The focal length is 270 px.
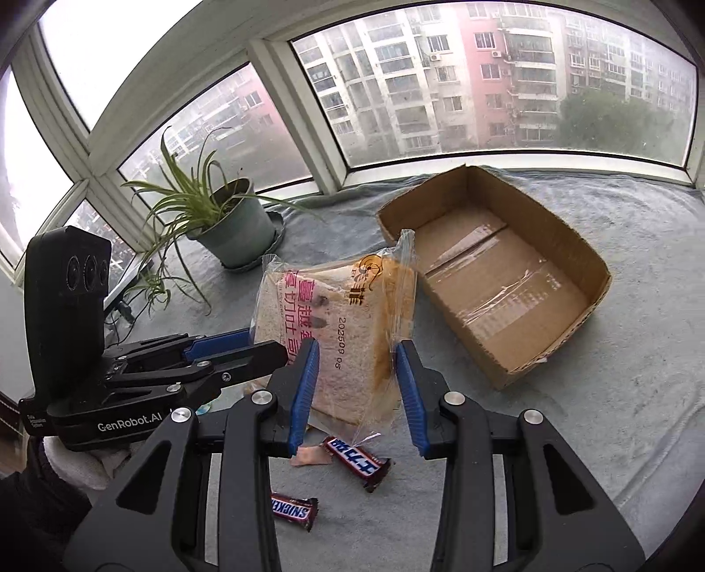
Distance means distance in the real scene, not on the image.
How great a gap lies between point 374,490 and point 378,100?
527 mm

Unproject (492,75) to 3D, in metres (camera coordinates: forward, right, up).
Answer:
(0.291, 0.214, 0.315)

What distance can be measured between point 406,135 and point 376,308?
0.415 m

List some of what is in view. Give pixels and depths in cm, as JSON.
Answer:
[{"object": "potted plant", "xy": [233, 228], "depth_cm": 39.6}, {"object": "open cardboard box", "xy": [560, 228], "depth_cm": 23.6}]

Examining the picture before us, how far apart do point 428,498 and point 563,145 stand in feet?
1.846

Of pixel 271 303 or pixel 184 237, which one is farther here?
pixel 184 237

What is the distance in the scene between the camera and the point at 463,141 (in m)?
0.403

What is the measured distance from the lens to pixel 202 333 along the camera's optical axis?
1.344ft

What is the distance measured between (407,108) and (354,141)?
11.8 cm

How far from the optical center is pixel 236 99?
0.394 meters

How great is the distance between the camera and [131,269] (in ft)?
2.255

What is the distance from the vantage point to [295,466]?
0.237m

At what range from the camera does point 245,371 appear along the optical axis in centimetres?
13.3

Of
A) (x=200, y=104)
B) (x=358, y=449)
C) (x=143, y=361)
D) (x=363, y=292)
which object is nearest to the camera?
(x=363, y=292)

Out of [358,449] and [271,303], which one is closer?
[271,303]

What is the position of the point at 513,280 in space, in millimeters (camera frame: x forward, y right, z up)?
(277, 184, -3)

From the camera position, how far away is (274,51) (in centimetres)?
28.4

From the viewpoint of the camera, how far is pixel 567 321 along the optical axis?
223 millimetres
